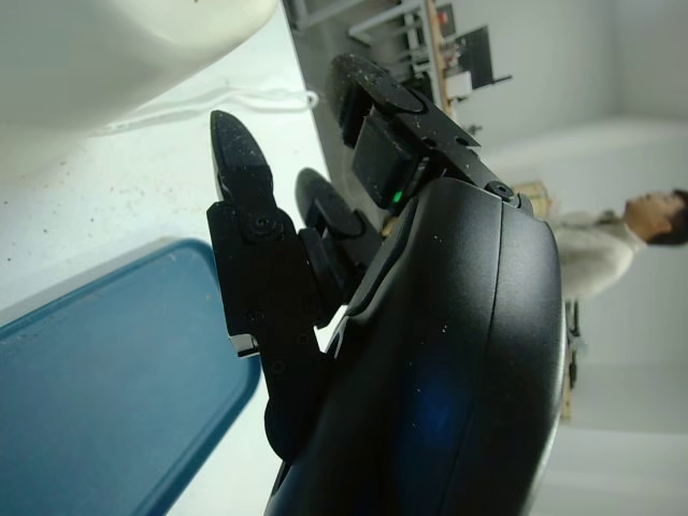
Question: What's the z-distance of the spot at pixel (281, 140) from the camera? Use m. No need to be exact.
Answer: 0.4

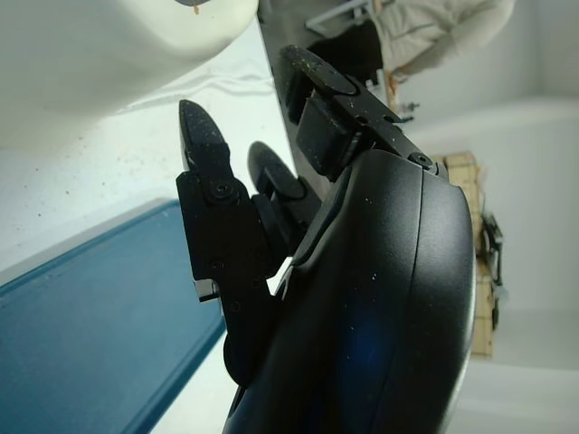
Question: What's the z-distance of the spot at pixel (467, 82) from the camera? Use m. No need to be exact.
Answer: 3.1

